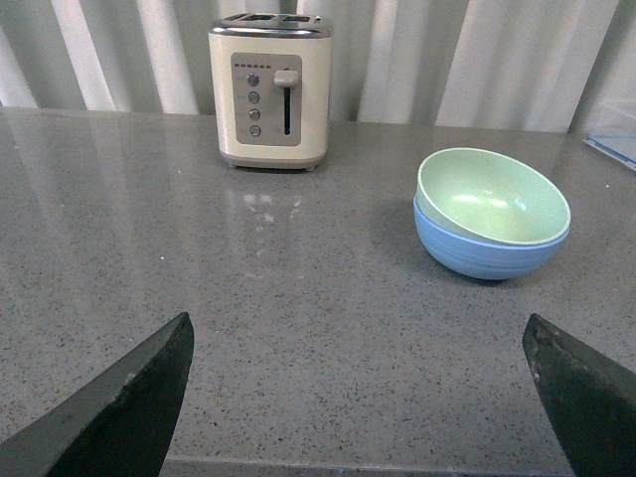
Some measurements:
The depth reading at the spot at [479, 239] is 32.2 centimetres.
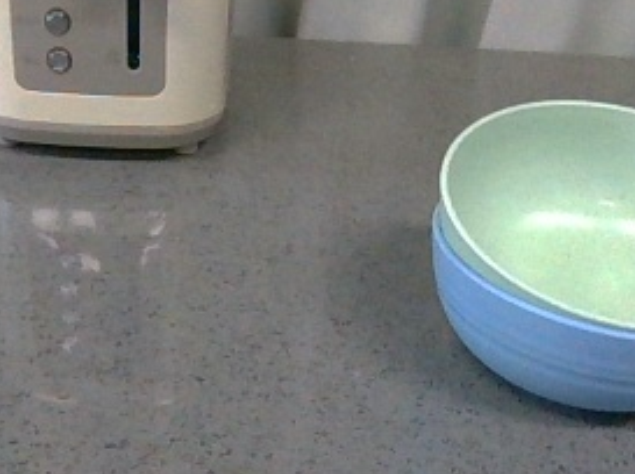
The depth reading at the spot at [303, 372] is 37.7 centimetres.
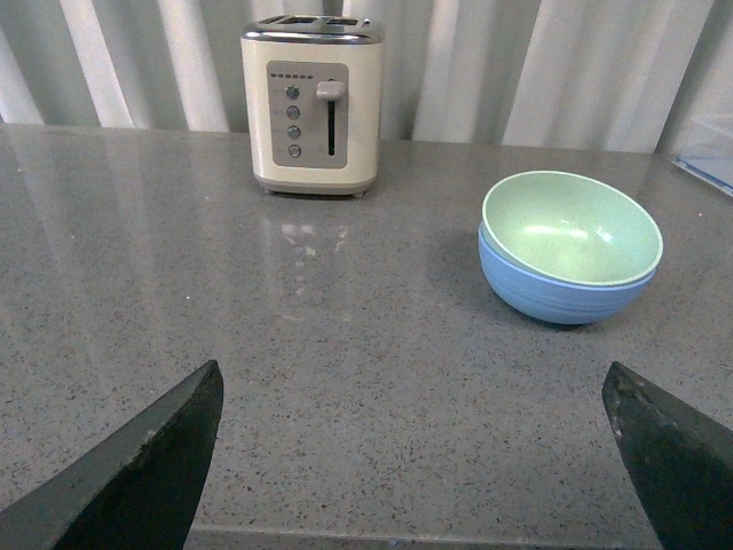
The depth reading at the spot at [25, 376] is 29.6 centimetres.
